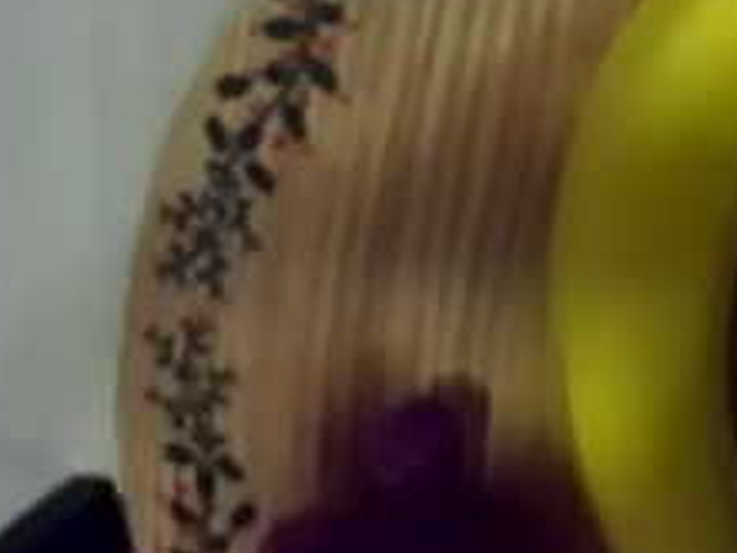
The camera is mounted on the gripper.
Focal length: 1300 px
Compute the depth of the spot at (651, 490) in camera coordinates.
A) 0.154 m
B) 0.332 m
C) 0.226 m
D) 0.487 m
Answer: C) 0.226 m
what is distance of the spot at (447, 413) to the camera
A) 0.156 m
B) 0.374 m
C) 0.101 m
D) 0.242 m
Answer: D) 0.242 m
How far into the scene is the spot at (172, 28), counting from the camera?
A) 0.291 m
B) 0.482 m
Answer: A) 0.291 m
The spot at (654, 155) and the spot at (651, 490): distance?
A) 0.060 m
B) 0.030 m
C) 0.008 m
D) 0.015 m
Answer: A) 0.060 m
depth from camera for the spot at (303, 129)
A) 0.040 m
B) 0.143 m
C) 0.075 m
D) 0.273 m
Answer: D) 0.273 m
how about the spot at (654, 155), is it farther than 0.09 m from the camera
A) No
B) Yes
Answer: B) Yes
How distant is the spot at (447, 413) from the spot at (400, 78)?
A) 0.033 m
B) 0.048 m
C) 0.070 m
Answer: C) 0.070 m
